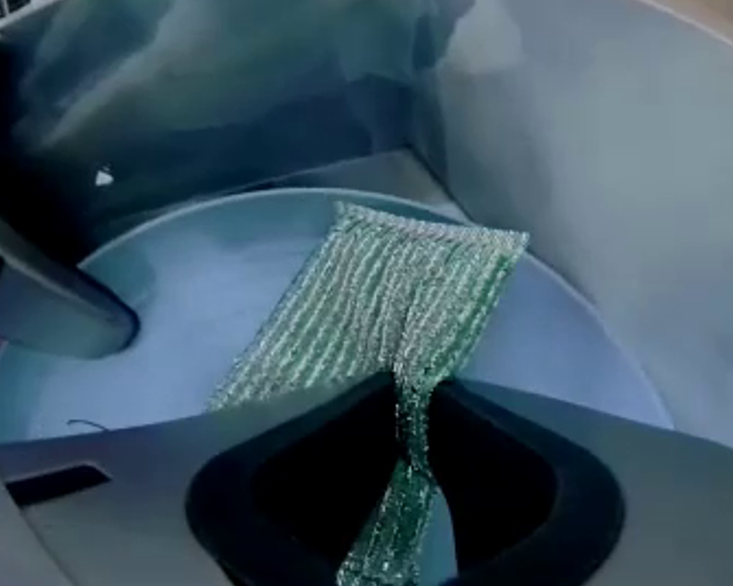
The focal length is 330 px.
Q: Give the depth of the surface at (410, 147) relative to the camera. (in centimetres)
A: 21.2cm
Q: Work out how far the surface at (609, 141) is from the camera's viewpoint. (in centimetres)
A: 7.4cm
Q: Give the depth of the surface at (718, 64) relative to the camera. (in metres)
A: 0.035m
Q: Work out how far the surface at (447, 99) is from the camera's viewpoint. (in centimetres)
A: 14.5cm
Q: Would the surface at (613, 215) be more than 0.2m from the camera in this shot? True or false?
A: False
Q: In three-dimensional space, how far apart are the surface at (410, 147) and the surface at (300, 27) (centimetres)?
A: 11.0cm
